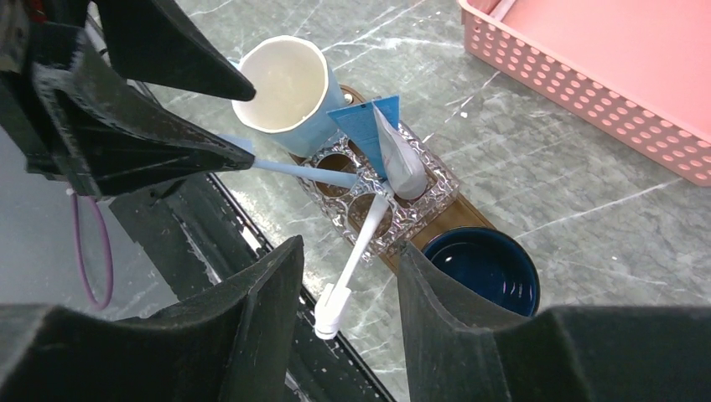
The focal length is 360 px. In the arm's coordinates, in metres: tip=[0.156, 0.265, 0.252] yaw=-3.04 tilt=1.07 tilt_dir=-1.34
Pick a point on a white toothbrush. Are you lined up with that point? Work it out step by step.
White toothbrush: at (332, 303)
Spot straight below the gripper: (410, 258)
Offset right in the picture ≈ -0.028 m
Offset up in the picture ≈ -0.030 m
Picture right, in the arm's axes = (cos(yaw), sin(yaw)) = (cos(-3.04), sin(-3.04)) = (-0.995, -0.101)
Picture up, in the arm's axes = (-sin(yaw), cos(yaw)) = (0.101, -0.995)
Move = offset right * picture right + offset up * picture up = -0.028 * (-0.995, -0.101) + (-0.030) * (0.101, -0.995) = (0.025, 0.033) m
Goal = tip + move = (0.156, 0.265) + (0.025, 0.033) = (0.181, 0.298) m
Length of the move = sqrt(0.025^2 + 0.033^2) = 0.041 m
Lined up (within 0.02 m)? 0.041 >= 0.02, so no
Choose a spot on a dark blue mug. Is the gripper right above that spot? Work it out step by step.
Dark blue mug: at (482, 259)
Spot straight below the gripper: (410, 258)
Offset right in the picture ≈ 0.069 m
Offset up in the picture ≈ -0.002 m
Picture right, in the arm's axes = (cos(yaw), sin(yaw)) = (cos(-3.04), sin(-3.04)) = (-0.995, -0.101)
Picture up, in the arm's axes = (-sin(yaw), cos(yaw)) = (0.101, -0.995)
Move = offset right * picture right + offset up * picture up = 0.069 * (-0.995, -0.101) + (-0.002) * (0.101, -0.995) = (-0.069, -0.005) m
Goal = tip + move = (0.156, 0.265) + (-0.069, -0.005) = (0.087, 0.260) m
Length of the move = sqrt((-0.069)^2 + (-0.005)^2) = 0.069 m
Lined up (within 0.02 m)? 0.069 >= 0.02, so no
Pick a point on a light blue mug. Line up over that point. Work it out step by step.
Light blue mug: at (285, 66)
Spot straight below the gripper: (410, 258)
Offset right in the picture ≈ -0.092 m
Offset up in the picture ≈ 0.162 m
Picture right, in the arm's axes = (cos(yaw), sin(yaw)) = (cos(-3.04), sin(-3.04)) = (-0.995, -0.101)
Picture up, in the arm's axes = (-sin(yaw), cos(yaw)) = (0.101, -0.995)
Move = offset right * picture right + offset up * picture up = -0.092 * (-0.995, -0.101) + 0.162 * (0.101, -0.995) = (0.108, -0.152) m
Goal = tip + move = (0.156, 0.265) + (0.108, -0.152) = (0.264, 0.113) m
Length of the move = sqrt(0.108^2 + (-0.152)^2) = 0.186 m
Lined up already (within 0.02 m)? 0.186 >= 0.02, so no
